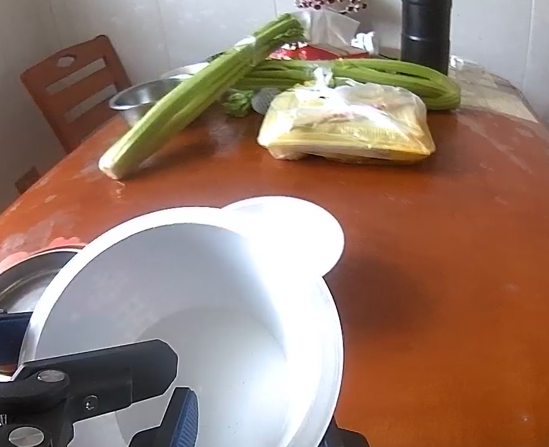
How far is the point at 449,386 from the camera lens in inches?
8.79

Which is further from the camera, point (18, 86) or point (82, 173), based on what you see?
point (18, 86)

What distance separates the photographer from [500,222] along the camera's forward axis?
0.364m

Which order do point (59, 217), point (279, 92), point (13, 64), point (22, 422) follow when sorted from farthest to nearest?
point (13, 64), point (279, 92), point (59, 217), point (22, 422)

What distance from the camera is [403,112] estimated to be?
1.570 ft

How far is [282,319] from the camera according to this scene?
13.4 centimetres

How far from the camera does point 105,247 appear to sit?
0.135 m

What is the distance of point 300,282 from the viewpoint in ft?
0.378

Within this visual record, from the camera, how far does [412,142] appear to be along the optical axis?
43.0 centimetres

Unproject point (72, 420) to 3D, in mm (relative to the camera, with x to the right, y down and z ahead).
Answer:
(-48, 45, 73)

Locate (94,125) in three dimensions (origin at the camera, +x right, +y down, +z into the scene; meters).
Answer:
(-0.595, -0.357, 1.177)

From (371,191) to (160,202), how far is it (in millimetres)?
237

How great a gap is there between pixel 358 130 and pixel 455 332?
0.266 meters

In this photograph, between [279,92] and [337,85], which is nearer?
[337,85]

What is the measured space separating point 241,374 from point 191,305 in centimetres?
3.8

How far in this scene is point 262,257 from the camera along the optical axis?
5.10 inches

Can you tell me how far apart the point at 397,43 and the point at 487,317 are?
1.004 metres

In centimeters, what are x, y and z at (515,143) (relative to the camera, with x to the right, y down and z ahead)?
(39.0, -15.0, 53.2)

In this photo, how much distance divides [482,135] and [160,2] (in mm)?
1087

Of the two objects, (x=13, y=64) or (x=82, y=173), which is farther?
(x=13, y=64)

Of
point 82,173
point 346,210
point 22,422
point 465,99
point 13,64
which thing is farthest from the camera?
point 13,64

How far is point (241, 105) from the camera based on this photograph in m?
0.620

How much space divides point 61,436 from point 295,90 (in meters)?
0.562
